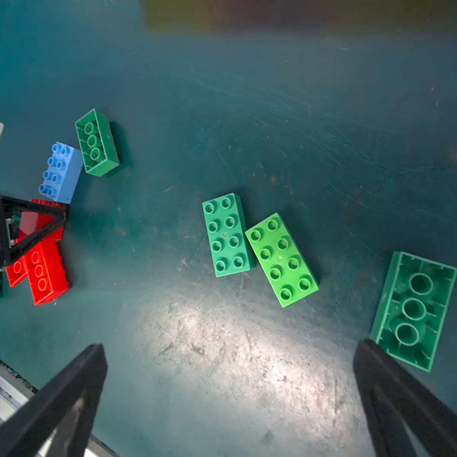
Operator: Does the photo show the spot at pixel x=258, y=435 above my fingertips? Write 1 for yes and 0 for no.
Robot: 0.
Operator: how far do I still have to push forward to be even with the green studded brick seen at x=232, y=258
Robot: Around 11.9 cm forward.
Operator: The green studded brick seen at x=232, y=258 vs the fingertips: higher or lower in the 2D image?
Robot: The green studded brick seen at x=232, y=258 is higher in the 2D image.
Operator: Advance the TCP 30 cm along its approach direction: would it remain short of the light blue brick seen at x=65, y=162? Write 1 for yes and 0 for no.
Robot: 0
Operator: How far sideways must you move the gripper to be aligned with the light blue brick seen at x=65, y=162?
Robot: From here, 17.9 cm left.
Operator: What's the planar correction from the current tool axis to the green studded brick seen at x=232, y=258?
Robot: Move 1.4 cm right and 4.4 cm down.
